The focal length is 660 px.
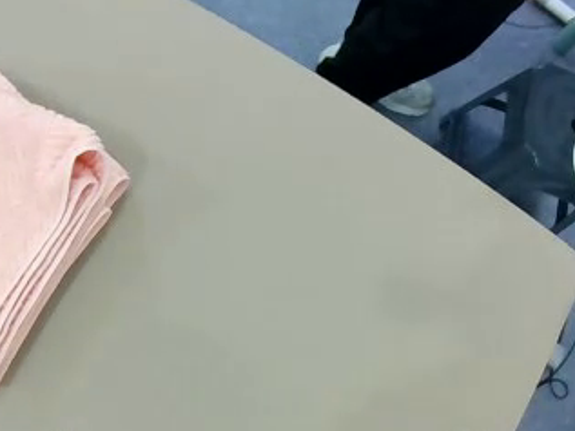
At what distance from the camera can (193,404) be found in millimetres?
596

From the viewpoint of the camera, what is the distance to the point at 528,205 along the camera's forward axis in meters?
1.654

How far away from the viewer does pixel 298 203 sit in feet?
2.179

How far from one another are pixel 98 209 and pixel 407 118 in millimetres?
1292

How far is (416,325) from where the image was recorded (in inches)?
25.84

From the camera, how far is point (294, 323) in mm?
633

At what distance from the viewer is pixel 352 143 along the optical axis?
69.3 centimetres

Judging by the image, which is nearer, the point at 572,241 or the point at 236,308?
the point at 236,308

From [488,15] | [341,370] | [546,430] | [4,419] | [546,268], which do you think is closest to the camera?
[4,419]

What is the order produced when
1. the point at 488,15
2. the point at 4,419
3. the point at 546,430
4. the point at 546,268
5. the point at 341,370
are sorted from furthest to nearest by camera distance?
the point at 546,430 > the point at 488,15 > the point at 546,268 > the point at 341,370 > the point at 4,419

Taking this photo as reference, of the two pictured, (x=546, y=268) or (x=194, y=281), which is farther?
(x=546, y=268)

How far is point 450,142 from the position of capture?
1.681m

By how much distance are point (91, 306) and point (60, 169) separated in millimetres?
138

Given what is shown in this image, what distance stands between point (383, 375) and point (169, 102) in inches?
13.92

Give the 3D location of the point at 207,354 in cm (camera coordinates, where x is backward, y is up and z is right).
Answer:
(-61.0, -13.1, -7.5)

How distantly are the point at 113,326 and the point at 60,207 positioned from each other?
0.414 feet

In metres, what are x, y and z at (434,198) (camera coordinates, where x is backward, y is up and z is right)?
(-0.696, 0.020, 0.158)

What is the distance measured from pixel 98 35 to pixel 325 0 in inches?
46.64

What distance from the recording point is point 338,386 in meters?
0.625

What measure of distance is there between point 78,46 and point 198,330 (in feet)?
1.076

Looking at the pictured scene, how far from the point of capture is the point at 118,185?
0.597m

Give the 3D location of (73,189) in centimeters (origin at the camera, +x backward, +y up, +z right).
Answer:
(-56.8, 2.6, -19.1)

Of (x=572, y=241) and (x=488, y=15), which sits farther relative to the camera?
(x=572, y=241)
